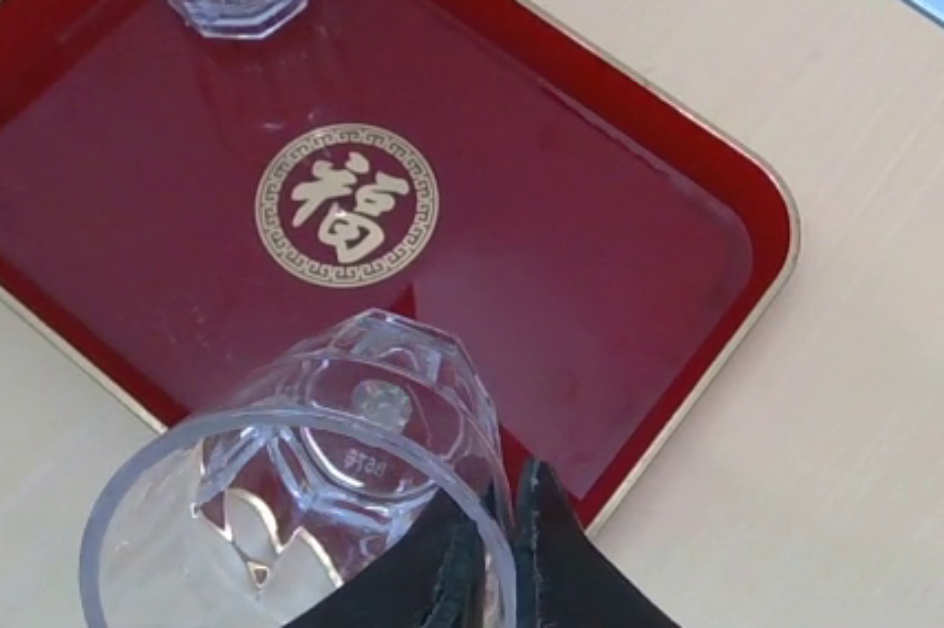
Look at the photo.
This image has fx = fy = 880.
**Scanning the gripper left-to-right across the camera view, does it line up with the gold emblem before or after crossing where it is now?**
before

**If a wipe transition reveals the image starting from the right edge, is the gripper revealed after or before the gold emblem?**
before

